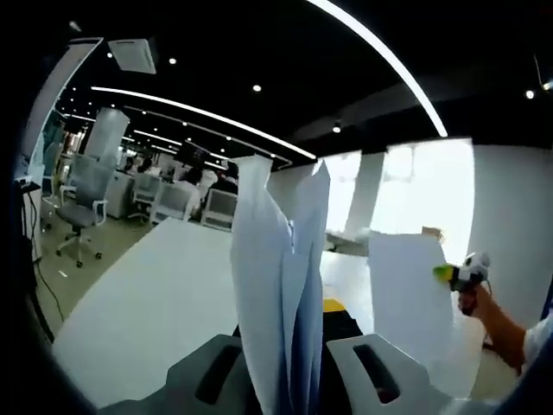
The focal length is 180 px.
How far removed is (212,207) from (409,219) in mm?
2865

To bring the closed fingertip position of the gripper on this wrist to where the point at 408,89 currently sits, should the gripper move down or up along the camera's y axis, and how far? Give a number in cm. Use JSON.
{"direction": "up", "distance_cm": 158.5}

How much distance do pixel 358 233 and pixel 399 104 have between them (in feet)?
6.842

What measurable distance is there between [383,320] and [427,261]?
166mm

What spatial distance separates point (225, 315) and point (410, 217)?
2831mm

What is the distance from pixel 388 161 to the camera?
2.963 m

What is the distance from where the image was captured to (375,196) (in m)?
3.047

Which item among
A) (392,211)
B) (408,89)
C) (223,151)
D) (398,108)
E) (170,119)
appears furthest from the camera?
(223,151)

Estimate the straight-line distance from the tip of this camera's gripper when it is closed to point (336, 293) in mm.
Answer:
485

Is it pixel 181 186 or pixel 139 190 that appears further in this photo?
pixel 139 190

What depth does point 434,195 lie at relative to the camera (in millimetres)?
2077

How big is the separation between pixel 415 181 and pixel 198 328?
3106mm

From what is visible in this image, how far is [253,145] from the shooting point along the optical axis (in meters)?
5.506

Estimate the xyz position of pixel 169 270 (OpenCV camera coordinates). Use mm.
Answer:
(-291, 145, 338)

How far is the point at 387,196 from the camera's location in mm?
2824

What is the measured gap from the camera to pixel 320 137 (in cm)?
391.8

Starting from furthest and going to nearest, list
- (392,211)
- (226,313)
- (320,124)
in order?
1. (320,124)
2. (392,211)
3. (226,313)

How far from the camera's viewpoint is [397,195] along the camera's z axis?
104.21 inches

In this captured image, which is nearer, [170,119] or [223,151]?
[170,119]

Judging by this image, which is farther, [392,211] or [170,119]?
[170,119]

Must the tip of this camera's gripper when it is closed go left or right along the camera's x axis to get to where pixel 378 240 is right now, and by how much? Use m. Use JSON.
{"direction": "right", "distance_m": 0.190}

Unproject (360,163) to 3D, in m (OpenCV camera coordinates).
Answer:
(1.418, -0.933, 3.564)

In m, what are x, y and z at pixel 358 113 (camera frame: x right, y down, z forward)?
(1.083, -1.577, 2.607)

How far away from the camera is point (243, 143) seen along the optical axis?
210.39 inches

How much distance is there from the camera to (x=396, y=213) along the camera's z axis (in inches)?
102.32

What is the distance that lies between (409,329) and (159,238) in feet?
2.427

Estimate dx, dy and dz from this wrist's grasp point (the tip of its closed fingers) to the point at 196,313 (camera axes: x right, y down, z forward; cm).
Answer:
(-16.1, 12.8, 11.4)
